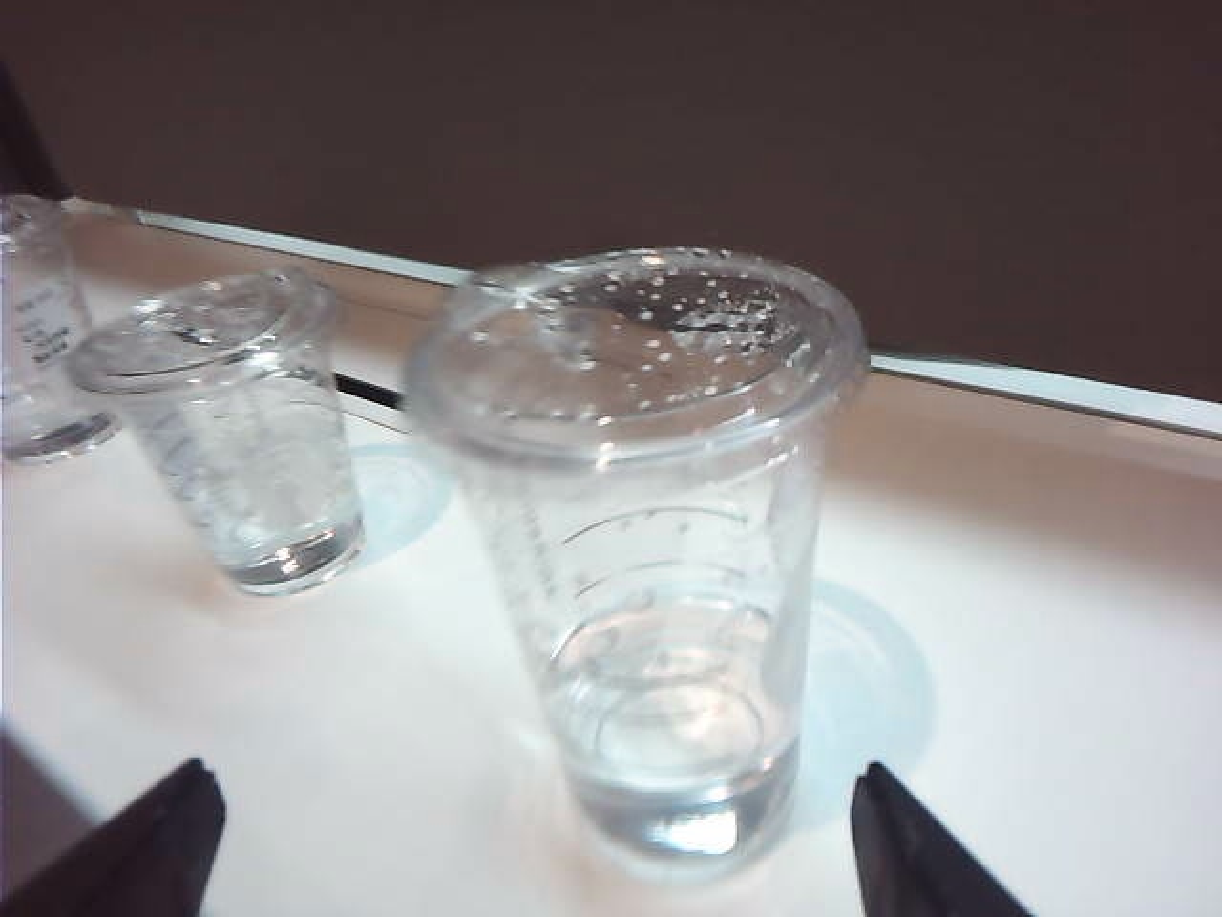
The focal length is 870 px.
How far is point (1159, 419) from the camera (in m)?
0.384
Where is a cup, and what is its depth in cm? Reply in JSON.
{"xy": [218, 377], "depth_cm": 29.2}
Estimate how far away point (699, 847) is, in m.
0.238
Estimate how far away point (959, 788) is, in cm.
24.5
